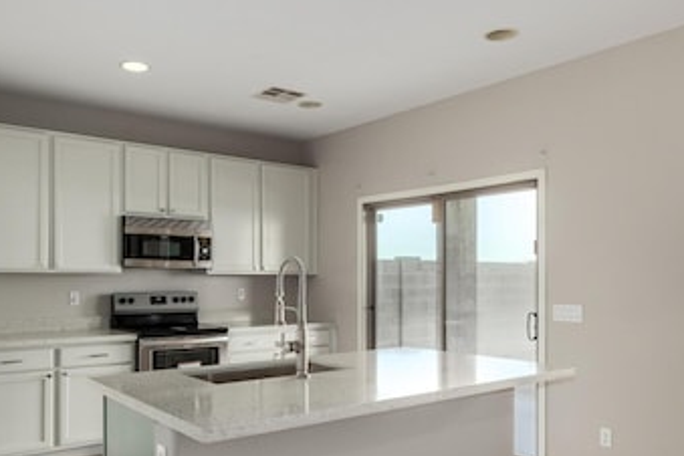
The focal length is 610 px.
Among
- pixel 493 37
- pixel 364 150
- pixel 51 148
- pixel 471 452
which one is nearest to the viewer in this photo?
pixel 471 452

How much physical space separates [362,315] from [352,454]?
3197 mm

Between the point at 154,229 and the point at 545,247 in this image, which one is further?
the point at 154,229

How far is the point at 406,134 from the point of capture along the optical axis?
17.5ft

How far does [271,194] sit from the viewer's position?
232 inches

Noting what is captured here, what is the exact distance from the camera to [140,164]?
5053 millimetres

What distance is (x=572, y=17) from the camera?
3464 mm

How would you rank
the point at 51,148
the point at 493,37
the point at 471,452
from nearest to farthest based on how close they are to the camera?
the point at 471,452 < the point at 493,37 < the point at 51,148

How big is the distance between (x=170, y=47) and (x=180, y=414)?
2681 millimetres

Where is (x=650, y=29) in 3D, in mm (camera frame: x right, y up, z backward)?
(1764, 1121, -3665)

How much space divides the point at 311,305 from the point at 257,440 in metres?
3.98

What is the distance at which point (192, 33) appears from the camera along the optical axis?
3.65 metres

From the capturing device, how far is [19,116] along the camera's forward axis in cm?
482

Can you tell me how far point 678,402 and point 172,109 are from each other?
4.32 m

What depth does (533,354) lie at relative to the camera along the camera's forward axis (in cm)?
433

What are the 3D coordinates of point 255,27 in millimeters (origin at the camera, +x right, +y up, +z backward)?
(-495, 1118, -3561)

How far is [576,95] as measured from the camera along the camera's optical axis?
4.11 meters

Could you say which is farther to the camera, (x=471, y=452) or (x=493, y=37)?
(x=493, y=37)

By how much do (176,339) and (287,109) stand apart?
7.03 feet

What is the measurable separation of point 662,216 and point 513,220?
1.10 m

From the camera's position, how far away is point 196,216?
5.34 meters

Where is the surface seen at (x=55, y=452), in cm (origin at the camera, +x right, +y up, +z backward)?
(-211, -166, -431)
